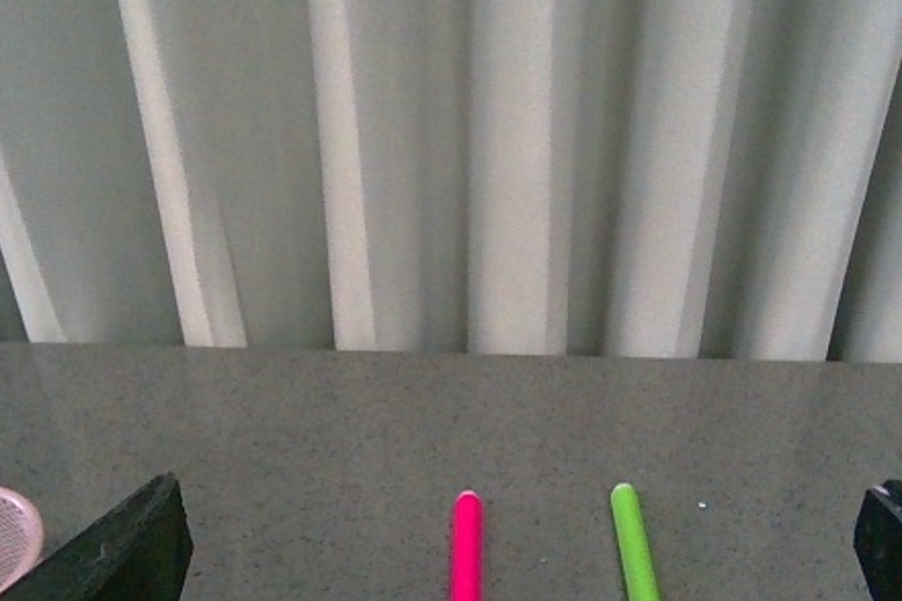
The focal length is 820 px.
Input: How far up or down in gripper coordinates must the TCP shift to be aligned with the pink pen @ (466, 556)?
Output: Move 262 mm down.
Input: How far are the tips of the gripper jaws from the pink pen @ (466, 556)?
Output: Looks like 356 mm.
